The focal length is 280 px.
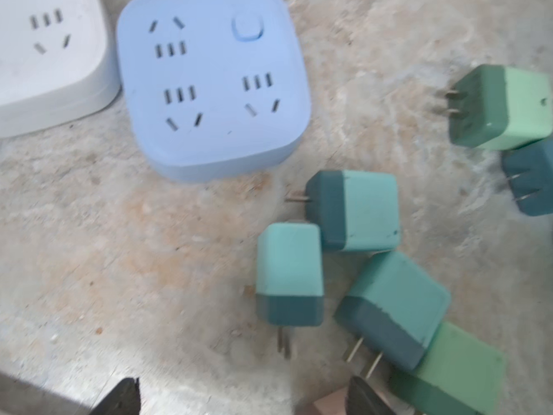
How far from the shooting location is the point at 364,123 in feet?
0.668

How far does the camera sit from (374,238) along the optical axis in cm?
15.9

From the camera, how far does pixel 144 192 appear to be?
6.35 inches

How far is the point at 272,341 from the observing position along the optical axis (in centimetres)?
16.0

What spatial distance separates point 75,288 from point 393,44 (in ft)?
0.838

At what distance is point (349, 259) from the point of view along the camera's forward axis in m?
0.181

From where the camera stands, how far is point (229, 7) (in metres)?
0.164

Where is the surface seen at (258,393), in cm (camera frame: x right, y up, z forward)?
(-1.0, -10.0, 15.3)

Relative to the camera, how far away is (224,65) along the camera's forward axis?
0.511 feet

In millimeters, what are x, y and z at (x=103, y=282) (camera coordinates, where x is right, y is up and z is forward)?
(-99, -40, 146)

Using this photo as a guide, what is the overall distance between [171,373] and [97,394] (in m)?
0.041

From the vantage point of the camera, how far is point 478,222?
0.206 m

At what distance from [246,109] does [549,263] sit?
0.218 meters

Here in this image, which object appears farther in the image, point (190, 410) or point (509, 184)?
point (509, 184)

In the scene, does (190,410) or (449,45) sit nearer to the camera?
(190,410)

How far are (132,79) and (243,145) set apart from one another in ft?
0.217

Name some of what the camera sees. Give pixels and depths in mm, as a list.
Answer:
- blue socket block (209, 80): 152 mm
- teal plug (289, 274): 131 mm

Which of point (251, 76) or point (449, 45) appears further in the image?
point (449, 45)
